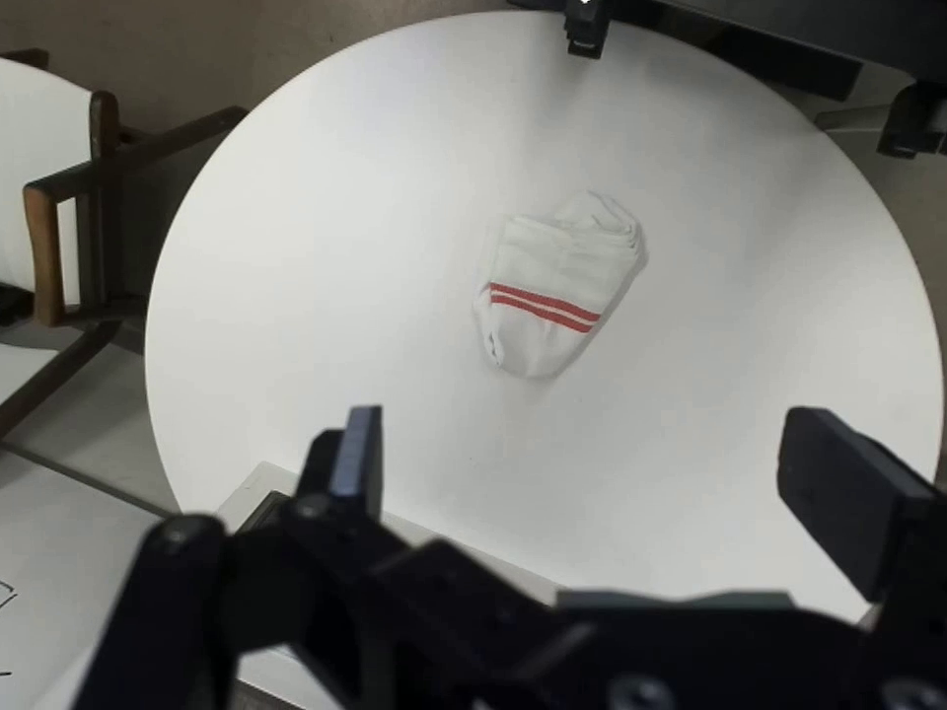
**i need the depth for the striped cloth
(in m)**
0.793 metres

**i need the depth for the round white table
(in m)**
0.872 metres

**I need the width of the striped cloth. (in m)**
0.152 metres

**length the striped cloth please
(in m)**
0.223 metres

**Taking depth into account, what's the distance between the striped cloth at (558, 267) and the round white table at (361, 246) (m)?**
0.241 metres

